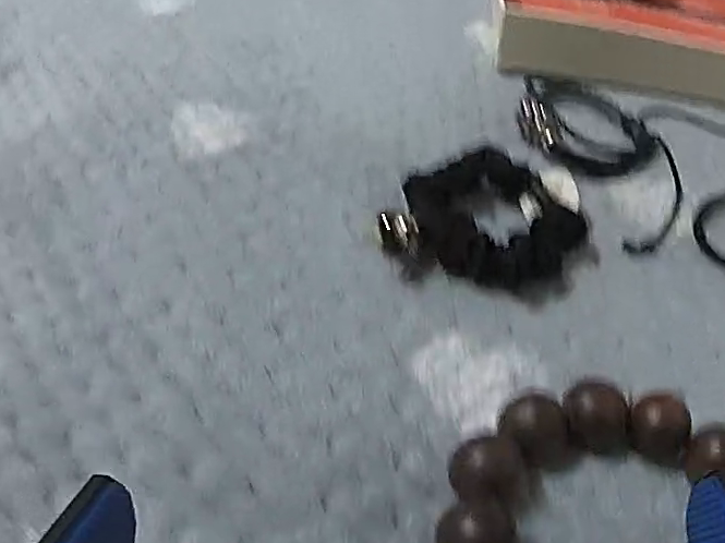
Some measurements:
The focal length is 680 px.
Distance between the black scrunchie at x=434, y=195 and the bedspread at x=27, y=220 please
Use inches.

approx 5.9 in

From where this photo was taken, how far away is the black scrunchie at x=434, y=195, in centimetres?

The depth is 23.5 cm.

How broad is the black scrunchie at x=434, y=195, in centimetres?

The black scrunchie at x=434, y=195: about 5.9 cm.

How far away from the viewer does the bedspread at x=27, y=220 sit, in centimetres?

Looks like 22.1 cm.

